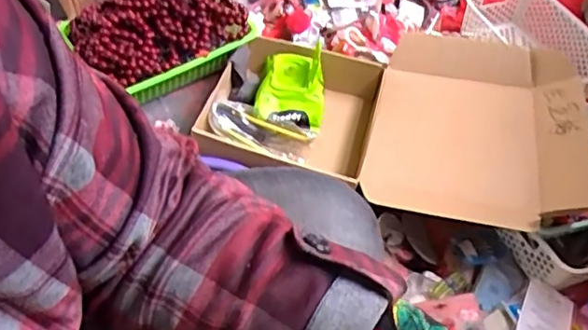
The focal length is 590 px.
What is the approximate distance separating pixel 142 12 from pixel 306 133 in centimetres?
38.4

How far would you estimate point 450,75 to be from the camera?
1.127 meters

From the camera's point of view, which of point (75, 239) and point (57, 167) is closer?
point (57, 167)

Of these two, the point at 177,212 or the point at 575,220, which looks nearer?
the point at 177,212

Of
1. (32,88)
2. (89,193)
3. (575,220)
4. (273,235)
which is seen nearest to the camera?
(32,88)

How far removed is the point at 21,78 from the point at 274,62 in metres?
0.880

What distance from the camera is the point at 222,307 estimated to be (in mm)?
313

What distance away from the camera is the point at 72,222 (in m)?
0.277

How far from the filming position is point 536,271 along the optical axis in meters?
0.869

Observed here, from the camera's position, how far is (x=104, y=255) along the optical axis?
30.6 centimetres

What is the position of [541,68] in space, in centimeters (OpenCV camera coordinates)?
(44.2, -17.2, 104.5)

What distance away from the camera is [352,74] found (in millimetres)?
1147

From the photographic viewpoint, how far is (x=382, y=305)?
0.980 ft

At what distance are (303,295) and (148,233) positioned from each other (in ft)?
0.297

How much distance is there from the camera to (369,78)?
1126mm

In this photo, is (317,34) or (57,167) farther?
(317,34)

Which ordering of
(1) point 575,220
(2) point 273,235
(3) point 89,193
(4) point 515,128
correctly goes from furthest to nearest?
(4) point 515,128 > (1) point 575,220 > (2) point 273,235 > (3) point 89,193

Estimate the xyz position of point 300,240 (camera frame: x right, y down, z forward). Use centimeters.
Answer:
(0.3, 4.3, 32.8)

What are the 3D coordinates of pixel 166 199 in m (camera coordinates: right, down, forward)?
(-0.072, 0.020, 0.329)

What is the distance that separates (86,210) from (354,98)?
0.932 metres

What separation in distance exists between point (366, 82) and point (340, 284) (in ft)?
2.832

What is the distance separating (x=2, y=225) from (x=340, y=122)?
1.014 metres

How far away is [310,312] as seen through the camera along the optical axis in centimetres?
30.5
